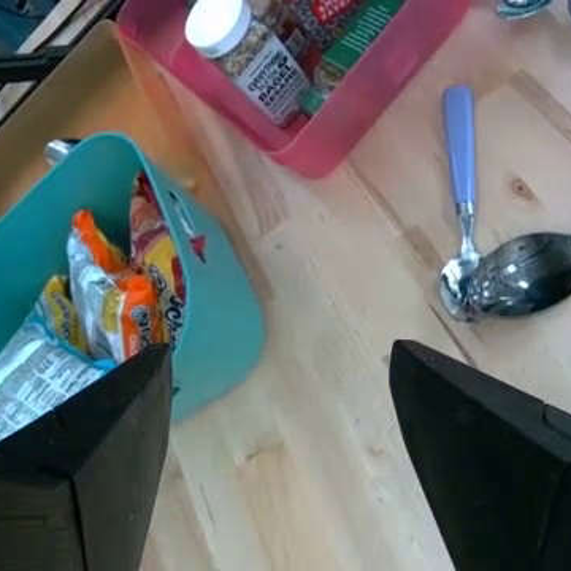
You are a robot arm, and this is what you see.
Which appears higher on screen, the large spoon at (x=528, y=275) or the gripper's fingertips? The large spoon at (x=528, y=275) is higher in the photo.
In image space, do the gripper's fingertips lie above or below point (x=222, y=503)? In the image, the gripper's fingertips are above point (x=222, y=503).
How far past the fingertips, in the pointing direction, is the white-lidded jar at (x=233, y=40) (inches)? The remaining forward travel before the fingers are even with the white-lidded jar at (x=233, y=40) is 10.5 inches.
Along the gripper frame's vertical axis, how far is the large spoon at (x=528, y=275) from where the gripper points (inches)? For the arm to point straight at the large spoon at (x=528, y=275), its up/down shift in the gripper's own frame is 1.5 inches down.
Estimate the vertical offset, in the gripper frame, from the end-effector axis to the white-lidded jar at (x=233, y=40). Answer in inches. The gripper's vertical error to the white-lidded jar at (x=233, y=40), expressed in its own frame, is 3.3 inches up.
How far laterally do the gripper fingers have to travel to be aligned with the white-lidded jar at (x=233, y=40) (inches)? The TCP must translate sideways to align with the white-lidded jar at (x=233, y=40), by 0.7 inches left.
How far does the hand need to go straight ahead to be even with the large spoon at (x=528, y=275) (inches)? The large spoon at (x=528, y=275) lies ahead of the gripper tips, along the gripper axis, by 6.7 inches.
